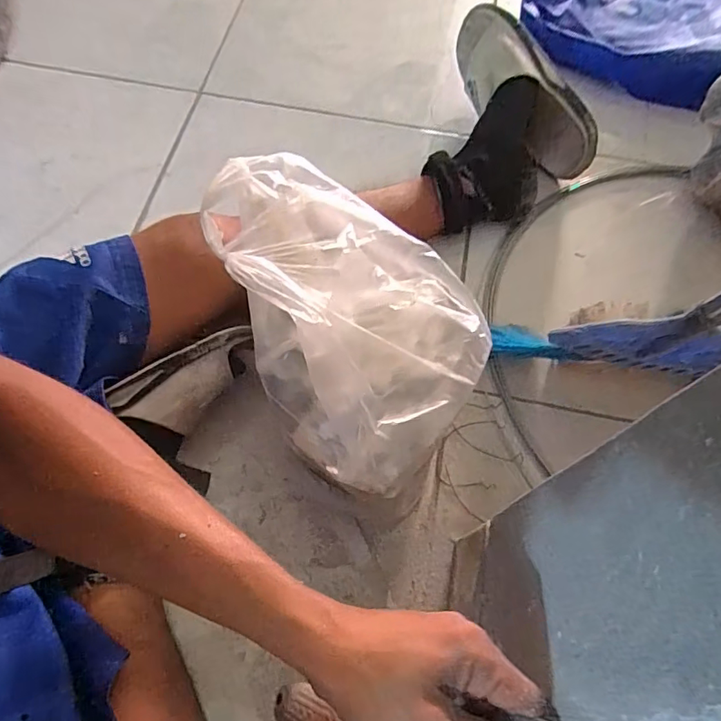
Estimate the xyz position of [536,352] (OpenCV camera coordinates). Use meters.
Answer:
(0.170, -0.002, 0.524)

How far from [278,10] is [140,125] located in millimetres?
355

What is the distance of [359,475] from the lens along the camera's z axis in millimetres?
377

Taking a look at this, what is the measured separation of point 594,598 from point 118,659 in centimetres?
30.2

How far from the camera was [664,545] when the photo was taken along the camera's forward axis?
191 mm

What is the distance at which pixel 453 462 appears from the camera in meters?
0.509

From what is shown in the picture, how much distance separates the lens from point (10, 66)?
2.535 ft

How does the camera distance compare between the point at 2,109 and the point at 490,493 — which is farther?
the point at 2,109

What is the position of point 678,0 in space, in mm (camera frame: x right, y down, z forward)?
(523, -586, 1017)

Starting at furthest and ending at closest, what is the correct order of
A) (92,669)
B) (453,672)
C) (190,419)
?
1. (190,419)
2. (92,669)
3. (453,672)

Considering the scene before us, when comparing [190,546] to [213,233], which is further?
[213,233]

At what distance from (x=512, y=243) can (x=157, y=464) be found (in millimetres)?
549

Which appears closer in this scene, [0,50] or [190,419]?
[190,419]

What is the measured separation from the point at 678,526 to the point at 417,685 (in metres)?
0.124

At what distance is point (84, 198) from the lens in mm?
638

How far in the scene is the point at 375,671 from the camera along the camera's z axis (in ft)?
0.692

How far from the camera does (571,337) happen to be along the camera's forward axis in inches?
18.78

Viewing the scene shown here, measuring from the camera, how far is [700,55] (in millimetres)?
800

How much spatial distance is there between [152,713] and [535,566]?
0.906 feet

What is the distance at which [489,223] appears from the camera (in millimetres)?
684

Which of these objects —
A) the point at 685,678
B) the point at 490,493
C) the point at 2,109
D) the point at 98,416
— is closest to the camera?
the point at 685,678

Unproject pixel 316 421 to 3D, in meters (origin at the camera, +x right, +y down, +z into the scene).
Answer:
(-0.037, 0.052, 0.401)

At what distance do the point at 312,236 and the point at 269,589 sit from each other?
289 millimetres
